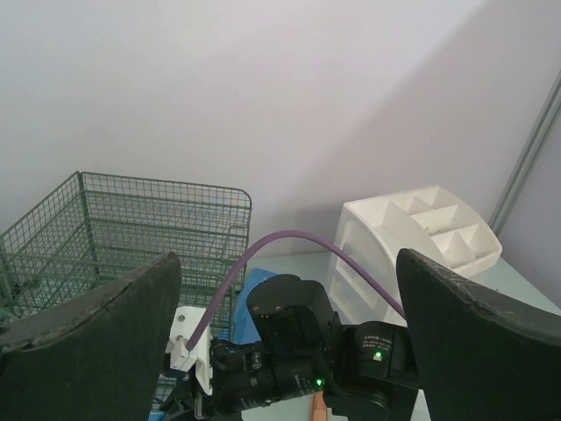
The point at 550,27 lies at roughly 76.4 centimeters from the camera.
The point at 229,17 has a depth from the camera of 60.7 centimeters.
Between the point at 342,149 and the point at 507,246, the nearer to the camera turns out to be the point at 342,149.
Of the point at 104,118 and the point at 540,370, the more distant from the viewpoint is the point at 104,118.
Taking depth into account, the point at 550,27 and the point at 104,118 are 89.8 centimeters apart.
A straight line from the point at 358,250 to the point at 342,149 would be 27.5 centimeters long.
